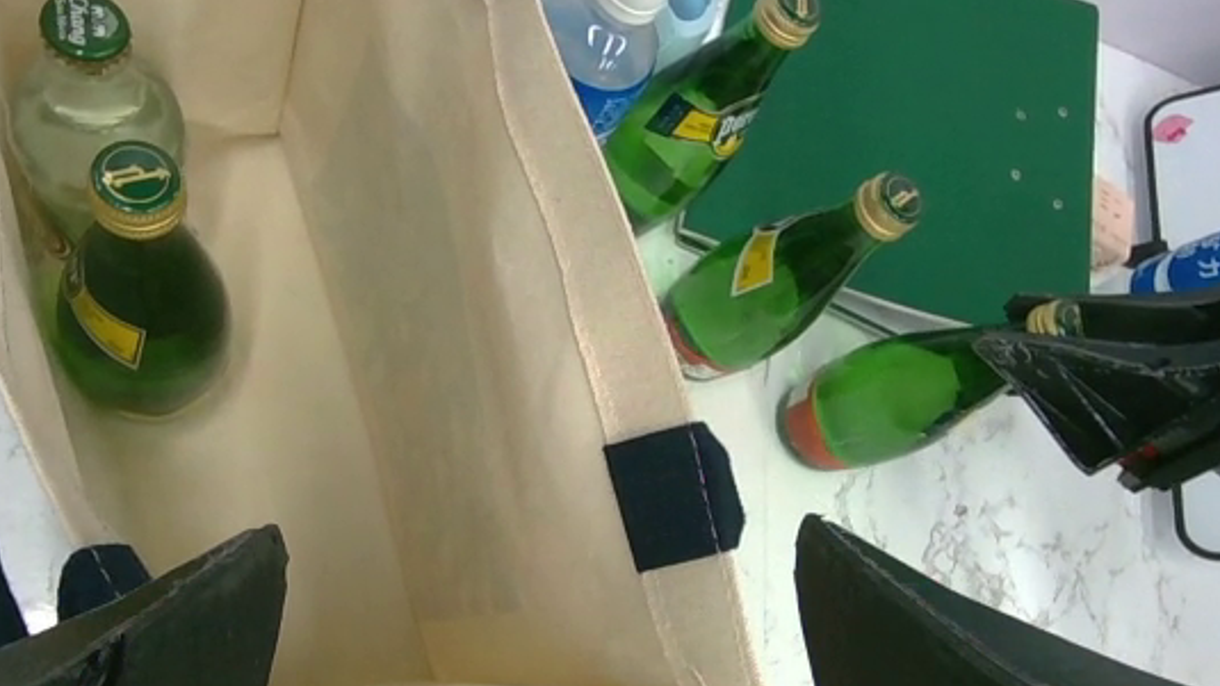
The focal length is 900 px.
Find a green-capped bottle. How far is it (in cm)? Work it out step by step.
Location: (140, 297)
Edges: (64, 273), (221, 286)
Span in pixels = sqrt((221 - 64)^2 + (286 - 273)^2) = 158 px
Physical span: about 5.5 cm
Distance = focal length * physical span / span in pixels = 900 * 5.5 / 158 = 31.3 cm
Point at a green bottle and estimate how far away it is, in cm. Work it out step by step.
Location: (682, 131)
Edges: (668, 68), (747, 129)
Span in pixels = sqrt((747 - 668)^2 + (129 - 68)^2) = 100 px
Physical span: about 5.1 cm
Distance = focal length * physical span / span in pixels = 900 * 5.1 / 100 = 45.9 cm
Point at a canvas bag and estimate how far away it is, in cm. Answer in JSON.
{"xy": [429, 256], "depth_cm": 35.7}
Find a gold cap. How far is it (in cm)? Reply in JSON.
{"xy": [790, 12], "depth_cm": 39.4}
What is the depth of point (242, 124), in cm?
44.7
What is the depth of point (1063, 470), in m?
0.659
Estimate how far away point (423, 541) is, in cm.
41.5
